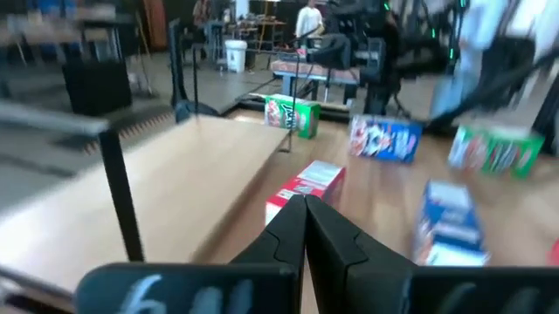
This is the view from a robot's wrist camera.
Question: Gripper vs the blue cereal box located at (449, 234) in the camera picture: move up or move down to point straight at it?
Answer: Down.

Question: Estimate how far the blue cereal box located at (449, 234) sits to the left or right of the gripper tips. Use inches.
Answer: 5.3 inches right.

Question: What's the forward offset of the blue cereal box located at (449, 234) from the fingertips along the tool axis, in inches?
Answer: 4.4 inches.

